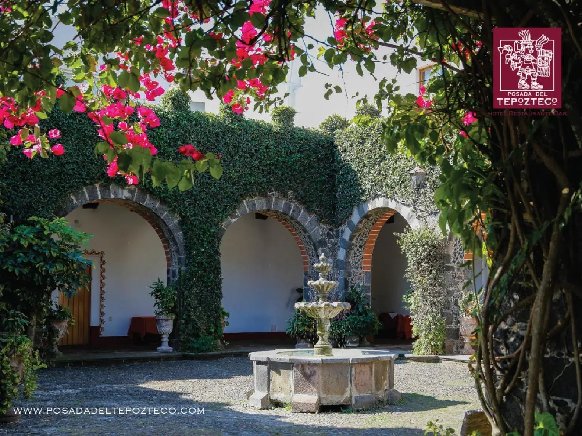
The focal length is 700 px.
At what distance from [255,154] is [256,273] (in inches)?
135

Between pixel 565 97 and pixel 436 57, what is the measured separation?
113 centimetres

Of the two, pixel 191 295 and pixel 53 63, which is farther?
pixel 191 295

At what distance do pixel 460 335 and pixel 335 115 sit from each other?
4.94 metres

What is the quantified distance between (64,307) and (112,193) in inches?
80.8

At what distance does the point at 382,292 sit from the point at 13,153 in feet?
29.7

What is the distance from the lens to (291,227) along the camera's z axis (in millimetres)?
13250

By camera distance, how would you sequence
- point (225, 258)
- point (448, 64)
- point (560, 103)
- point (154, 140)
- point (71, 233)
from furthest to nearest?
point (225, 258) → point (154, 140) → point (71, 233) → point (448, 64) → point (560, 103)

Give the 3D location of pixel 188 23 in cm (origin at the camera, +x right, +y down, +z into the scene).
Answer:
(-44, -83, 299)

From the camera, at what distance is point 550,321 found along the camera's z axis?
6.57 ft

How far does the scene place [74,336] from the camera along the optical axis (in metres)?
13.3

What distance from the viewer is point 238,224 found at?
14787 mm

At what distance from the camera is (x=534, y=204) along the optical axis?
198cm

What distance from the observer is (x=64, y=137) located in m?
10.6

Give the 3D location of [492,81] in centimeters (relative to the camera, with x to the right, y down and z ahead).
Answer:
(63, -43, 220)

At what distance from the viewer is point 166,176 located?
2378mm

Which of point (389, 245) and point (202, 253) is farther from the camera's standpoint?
point (389, 245)

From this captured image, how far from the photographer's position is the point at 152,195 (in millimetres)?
11504

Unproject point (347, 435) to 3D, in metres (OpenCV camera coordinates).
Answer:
(0.42, 1.62, 5.22)

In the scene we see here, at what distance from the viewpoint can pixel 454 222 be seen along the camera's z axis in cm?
215

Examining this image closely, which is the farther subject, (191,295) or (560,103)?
(191,295)

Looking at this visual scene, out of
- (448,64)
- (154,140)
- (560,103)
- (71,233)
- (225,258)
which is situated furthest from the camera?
(225,258)

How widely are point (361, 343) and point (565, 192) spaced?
1085 cm
